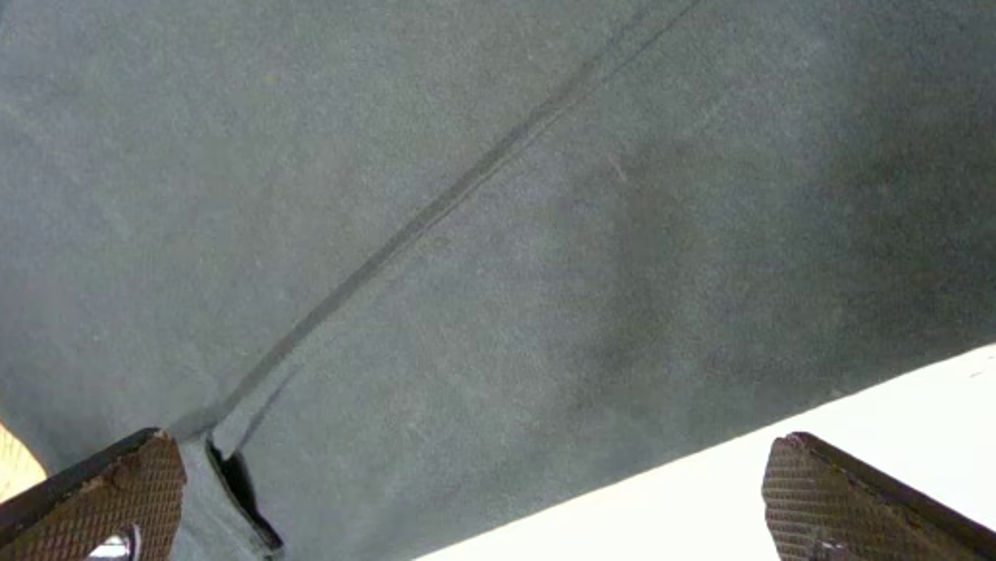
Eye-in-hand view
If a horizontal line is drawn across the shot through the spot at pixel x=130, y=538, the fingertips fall above it.
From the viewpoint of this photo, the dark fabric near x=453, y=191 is 22.5 centimetres away.
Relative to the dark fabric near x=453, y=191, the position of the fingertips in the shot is lower.
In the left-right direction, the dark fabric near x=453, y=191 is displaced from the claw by 0.8 centimetres left.
